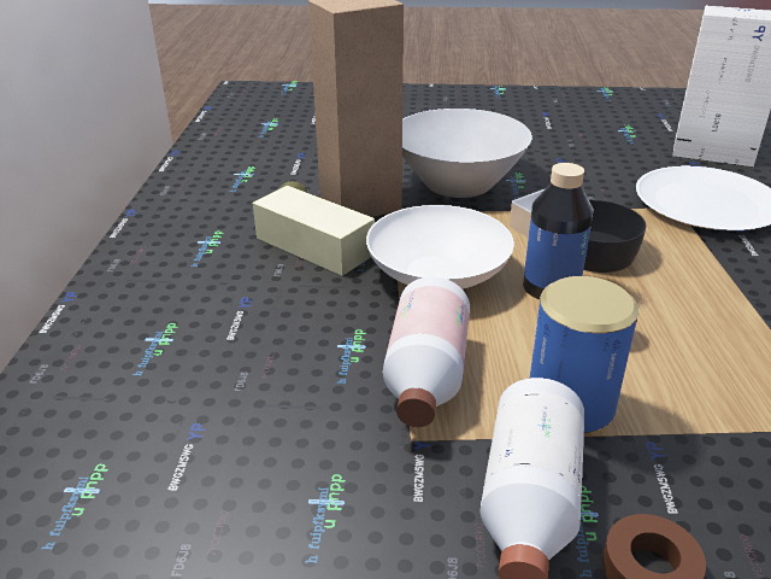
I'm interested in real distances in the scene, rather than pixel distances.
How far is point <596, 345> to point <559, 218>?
193 millimetres
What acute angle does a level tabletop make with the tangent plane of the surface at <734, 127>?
90°
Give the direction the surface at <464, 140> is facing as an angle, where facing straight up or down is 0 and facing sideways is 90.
55°
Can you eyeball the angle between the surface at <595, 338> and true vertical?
1°
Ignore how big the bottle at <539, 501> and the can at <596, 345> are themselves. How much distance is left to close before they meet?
12 millimetres
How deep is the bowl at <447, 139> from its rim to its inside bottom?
62 millimetres
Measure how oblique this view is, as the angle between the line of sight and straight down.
56°
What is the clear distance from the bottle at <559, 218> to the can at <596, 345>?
117 millimetres
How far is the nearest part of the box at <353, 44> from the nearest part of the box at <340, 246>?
29 millimetres
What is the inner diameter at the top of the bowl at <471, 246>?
151 millimetres
